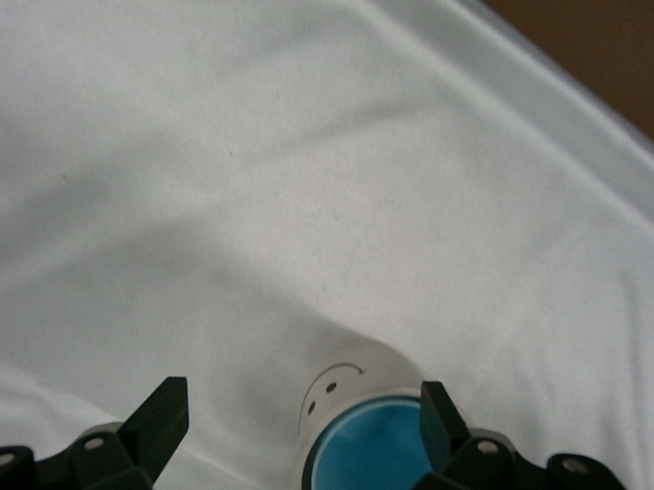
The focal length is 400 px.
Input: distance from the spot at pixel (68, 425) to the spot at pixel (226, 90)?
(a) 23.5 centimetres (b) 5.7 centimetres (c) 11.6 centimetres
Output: a
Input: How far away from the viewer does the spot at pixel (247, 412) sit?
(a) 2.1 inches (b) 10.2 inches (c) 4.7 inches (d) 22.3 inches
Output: b
